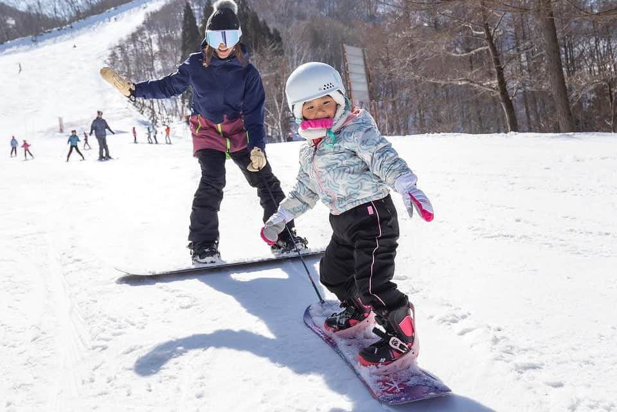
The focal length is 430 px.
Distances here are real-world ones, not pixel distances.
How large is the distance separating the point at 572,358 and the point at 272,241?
1.48 meters

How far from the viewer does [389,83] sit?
112ft

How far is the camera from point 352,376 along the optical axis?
73.5 inches

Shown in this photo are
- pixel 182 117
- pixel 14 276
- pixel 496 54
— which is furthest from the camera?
pixel 182 117

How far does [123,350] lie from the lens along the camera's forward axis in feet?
6.98

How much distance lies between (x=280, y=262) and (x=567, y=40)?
86.4ft

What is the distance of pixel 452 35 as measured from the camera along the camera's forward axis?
13.3 metres

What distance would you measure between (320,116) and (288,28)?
54531 mm

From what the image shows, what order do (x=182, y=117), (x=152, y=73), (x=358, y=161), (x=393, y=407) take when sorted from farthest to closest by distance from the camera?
(x=152, y=73) > (x=182, y=117) > (x=358, y=161) > (x=393, y=407)

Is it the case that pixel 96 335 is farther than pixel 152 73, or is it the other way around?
pixel 152 73

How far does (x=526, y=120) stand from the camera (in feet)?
99.9

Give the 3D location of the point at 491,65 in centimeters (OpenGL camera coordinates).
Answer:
(649, 497, -1531)

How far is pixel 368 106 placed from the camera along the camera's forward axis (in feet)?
59.9

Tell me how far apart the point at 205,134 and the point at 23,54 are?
9198 cm

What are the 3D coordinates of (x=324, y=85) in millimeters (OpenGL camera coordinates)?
(78, 569, -2057)

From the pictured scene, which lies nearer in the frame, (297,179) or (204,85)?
(297,179)

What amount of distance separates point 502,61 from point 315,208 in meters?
13.8

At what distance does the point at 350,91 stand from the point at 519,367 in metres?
15.4

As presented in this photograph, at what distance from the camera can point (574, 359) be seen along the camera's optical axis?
183 centimetres

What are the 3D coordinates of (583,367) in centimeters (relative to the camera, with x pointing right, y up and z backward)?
(113, -66, -178)

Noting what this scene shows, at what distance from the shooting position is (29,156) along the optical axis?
2317cm

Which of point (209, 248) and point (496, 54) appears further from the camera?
point (496, 54)

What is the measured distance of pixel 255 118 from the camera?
3369 millimetres
